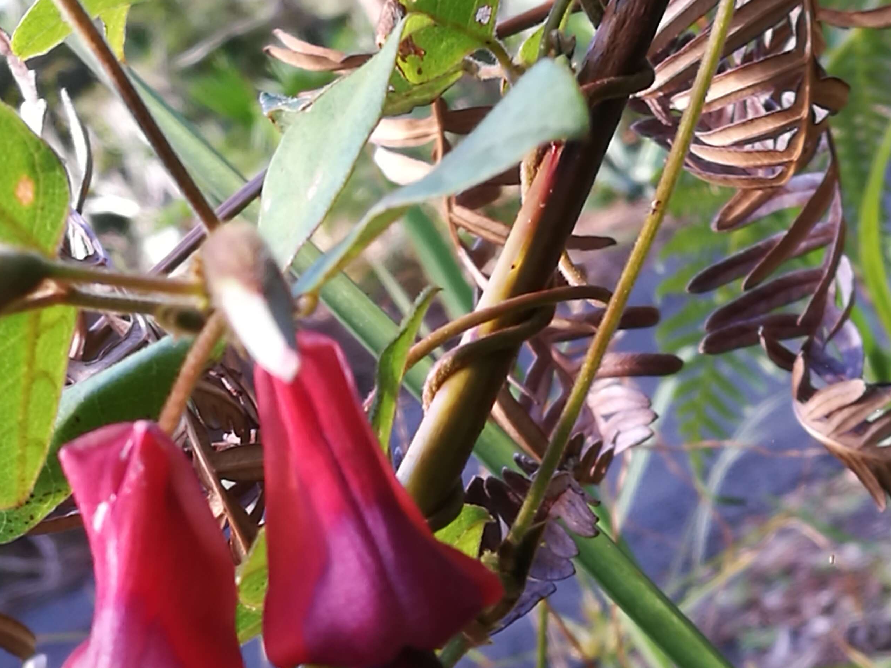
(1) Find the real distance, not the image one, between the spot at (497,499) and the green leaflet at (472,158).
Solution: approx. 8.0 centimeters
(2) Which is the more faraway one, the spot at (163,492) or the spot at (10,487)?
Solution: the spot at (10,487)
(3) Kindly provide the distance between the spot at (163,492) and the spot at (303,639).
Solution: approx. 1.5 centimeters
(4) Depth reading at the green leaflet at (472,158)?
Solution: approx. 11.3 centimeters
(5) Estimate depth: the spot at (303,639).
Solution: approx. 12.6 centimeters
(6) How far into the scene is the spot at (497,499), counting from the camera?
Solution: approx. 19.1 centimeters
